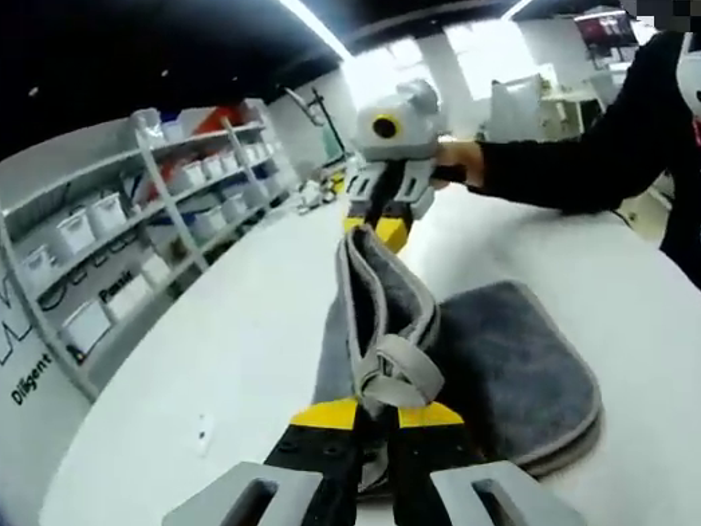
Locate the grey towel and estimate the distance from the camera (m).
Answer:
(514, 365), 0.181 m

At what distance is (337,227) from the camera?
2.601 feet

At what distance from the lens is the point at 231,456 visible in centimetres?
23.6

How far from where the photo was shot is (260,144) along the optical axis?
394.0 cm

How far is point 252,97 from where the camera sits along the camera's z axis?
14.901ft

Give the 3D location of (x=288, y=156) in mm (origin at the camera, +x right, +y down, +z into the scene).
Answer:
(-1306, -2217, 5565)

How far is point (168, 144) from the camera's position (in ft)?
7.172

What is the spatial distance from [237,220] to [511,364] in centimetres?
322.5

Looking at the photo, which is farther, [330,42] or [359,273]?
[330,42]

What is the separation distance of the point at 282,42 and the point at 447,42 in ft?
10.663

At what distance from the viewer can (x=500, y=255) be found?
0.353m

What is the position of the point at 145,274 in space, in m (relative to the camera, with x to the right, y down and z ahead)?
(-1.787, 0.082, 2.003)

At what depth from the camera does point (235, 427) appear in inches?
10.89

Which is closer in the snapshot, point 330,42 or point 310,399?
point 310,399

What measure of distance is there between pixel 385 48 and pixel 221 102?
330.2 cm

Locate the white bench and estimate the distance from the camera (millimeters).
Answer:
(245, 353), 413 millimeters

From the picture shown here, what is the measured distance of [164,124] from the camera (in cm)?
223.0

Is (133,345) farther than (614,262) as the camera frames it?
Yes

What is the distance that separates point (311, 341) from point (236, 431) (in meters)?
0.158
